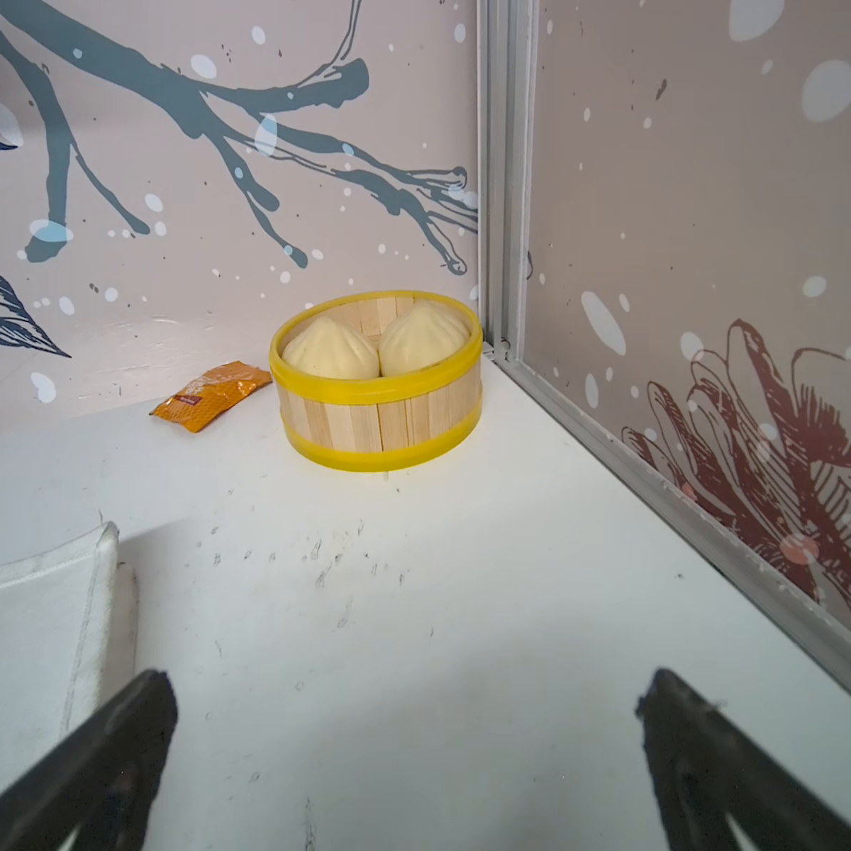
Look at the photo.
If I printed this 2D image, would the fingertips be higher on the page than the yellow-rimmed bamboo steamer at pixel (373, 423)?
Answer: No.
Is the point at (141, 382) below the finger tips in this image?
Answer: No.
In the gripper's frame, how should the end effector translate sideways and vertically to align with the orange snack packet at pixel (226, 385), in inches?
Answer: In the gripper's frame, pointing the fingers straight at the orange snack packet at pixel (226, 385) calls for a shift of 6.4 inches left and 3.1 inches down.
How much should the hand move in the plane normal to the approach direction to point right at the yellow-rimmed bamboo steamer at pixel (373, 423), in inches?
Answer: Move the gripper 0.8 inches left and 2.3 inches down.
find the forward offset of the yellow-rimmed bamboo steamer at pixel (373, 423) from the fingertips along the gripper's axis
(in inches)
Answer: I'd say 8.9 inches.
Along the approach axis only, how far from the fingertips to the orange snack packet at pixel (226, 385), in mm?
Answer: Around 339 millimetres forward.
